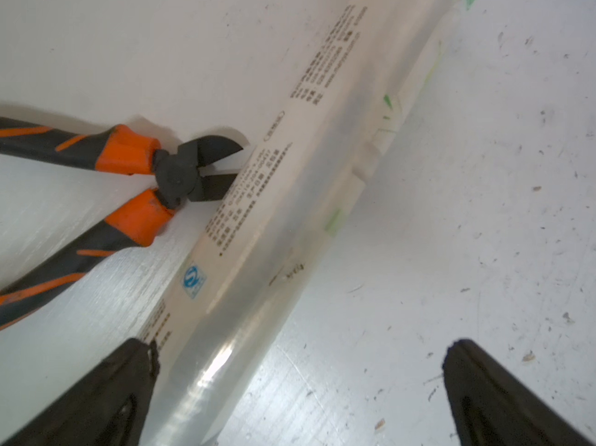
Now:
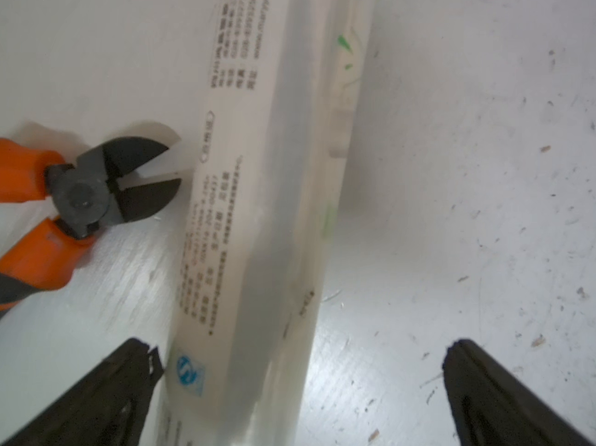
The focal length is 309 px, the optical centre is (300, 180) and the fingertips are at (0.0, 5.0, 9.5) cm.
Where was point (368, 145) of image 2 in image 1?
[393, 168]
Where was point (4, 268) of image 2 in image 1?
[113, 221]
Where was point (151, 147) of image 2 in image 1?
[231, 146]
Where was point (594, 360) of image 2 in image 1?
[579, 383]
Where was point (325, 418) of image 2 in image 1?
[338, 402]
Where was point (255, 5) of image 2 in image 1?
[337, 56]
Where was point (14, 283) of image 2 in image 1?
[118, 234]
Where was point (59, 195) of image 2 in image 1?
[160, 173]
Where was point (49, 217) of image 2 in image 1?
[151, 188]
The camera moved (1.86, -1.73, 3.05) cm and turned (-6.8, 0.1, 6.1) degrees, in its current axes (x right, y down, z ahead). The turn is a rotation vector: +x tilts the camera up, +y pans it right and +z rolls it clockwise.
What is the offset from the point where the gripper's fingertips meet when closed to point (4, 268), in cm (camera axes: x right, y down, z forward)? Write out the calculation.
Match in image 1: (113, 221)
Lens distortion: small
Without the rotation = (113, 221) rotated by (6.8, -0.1, -6.1) degrees = (118, 204)
Shift in x = 118 - 4 = 114 px
Pixels from centre = 118 - 300 = -182 px
Depth = (focal length * move right - pixels from centre * move ahead) / shift = (309 * 1.86 - (-182) * 3.05) / 114 = (574.74 - (-555.1)) / 114 = 1129.84 / 114 = 9.9 cm
Right of the camera: about -9.5 cm
Down from the camera: about 2.6 cm
From the fingertips = (right, down, depth) - fingertips = (-9.5, 2.6, 9.9) - (0.0, 5.0, 9.5) = (-9.5, -2.4, 0.4) cm
Is that point where the fingertips would close? no
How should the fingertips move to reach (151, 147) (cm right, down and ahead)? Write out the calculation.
Match in image 1: (231, 146)
Lens distortion: small
Without the rotation = (231, 146) rotated by (6.8, -0.1, -6.1) degrees = (224, 116)
Shift in x = 224 - 151 = 73 px
Pixels from centre = 224 - 300 = -76 px
Depth = (focal length * move right - pixels from centre * move ahead) / shift = (309 * 1.86 - (-76) * 3.05) / 73 = (574.74 - (-231.8)) / 73 = 806.54 / 73 = 11.0 cm
Right of the camera = (x - centre x) * depth / focal length = (151 - 300) * 11.0 / 309 = -5.3 cm
Down from the camera = (y - centre y) * depth / focal length = (147 - 180) * 11.0 / 309 = -1.2 cm
From the fingertips = (right, down, depth) - fingertips = (-5.3, -1.2, 11.0) - (0.0, 5.0, 9.5) = (-5.3, -6.2, 1.5) cm
Is that point where the fingertips would close? no
